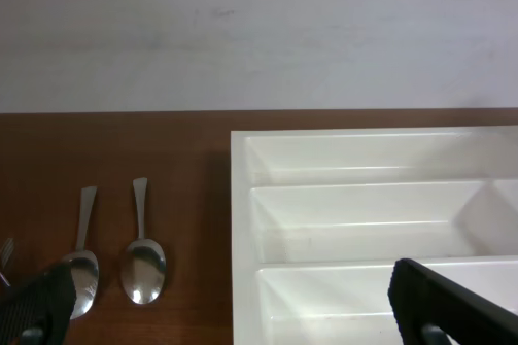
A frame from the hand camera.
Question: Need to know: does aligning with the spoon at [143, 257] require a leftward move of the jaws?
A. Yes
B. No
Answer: A

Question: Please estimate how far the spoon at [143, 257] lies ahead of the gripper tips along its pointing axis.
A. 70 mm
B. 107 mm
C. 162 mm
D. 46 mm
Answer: C

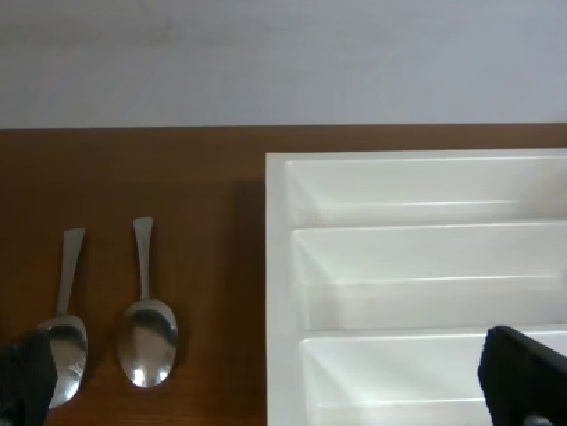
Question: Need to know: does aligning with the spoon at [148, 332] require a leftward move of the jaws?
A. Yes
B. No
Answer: A

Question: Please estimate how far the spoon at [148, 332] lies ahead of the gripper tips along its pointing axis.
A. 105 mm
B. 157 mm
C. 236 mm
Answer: B

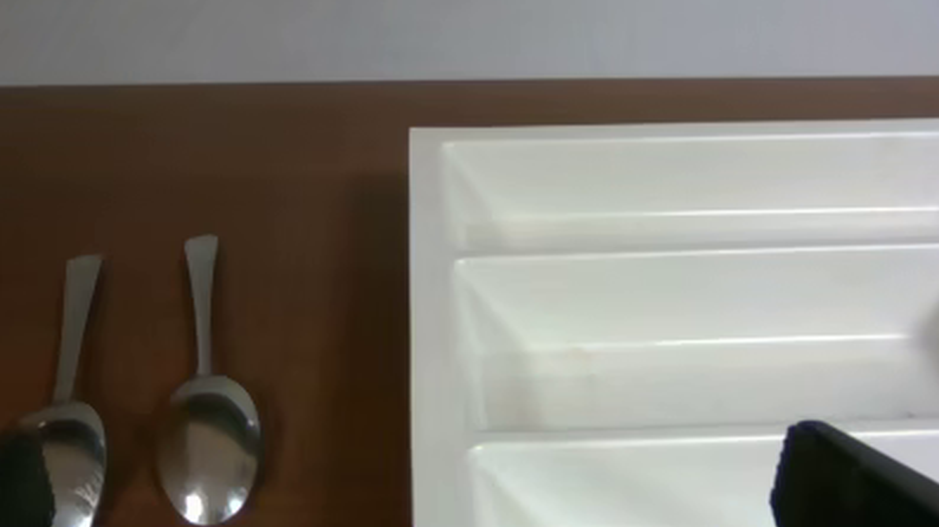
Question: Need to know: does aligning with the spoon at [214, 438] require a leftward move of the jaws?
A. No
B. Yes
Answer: B

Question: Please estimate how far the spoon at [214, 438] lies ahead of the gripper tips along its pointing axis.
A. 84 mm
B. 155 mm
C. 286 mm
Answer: B

